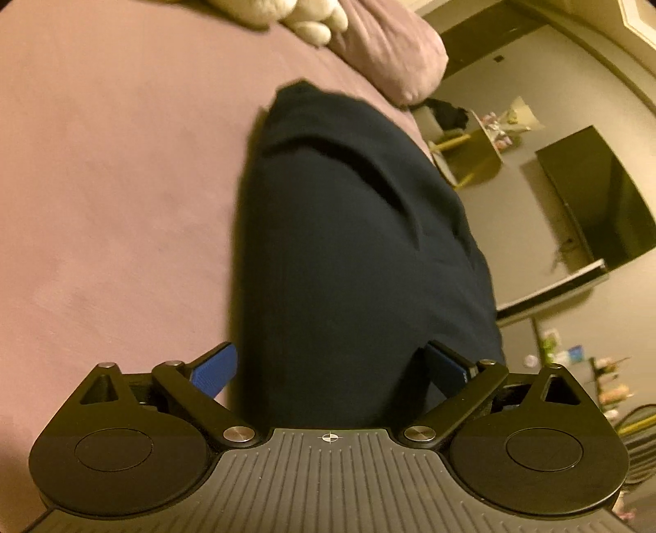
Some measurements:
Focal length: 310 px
Please tell me the depth of the spot at pixel (115, 185) as seen from the camera.

5.8 in.

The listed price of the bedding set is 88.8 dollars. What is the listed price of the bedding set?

88.8 dollars

How far away does pixel (520, 155) sit from the point where this was shot?

72.6 in.

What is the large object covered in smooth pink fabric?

It appears to be a bed.

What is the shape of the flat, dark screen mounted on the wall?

The screen is rectangular.

Can you tell me which is farther away, pixel (309, 156) or the spot at pixel (472, 152)?

The spot at pixel (472, 152).

What is the distance between the spot at pixel (472, 152) and pixel (96, 276), measured point to point?

98.8 in.

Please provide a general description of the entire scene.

The view shows a bedroom from a tilted angle, with a dark, padded fabric item resting on a pink bed between the jaws of a gripper. A pink pillow and part of a pale plush object are at the top of the view. In the background, a dark screen is mounted on a light wall, with various small items nearby.

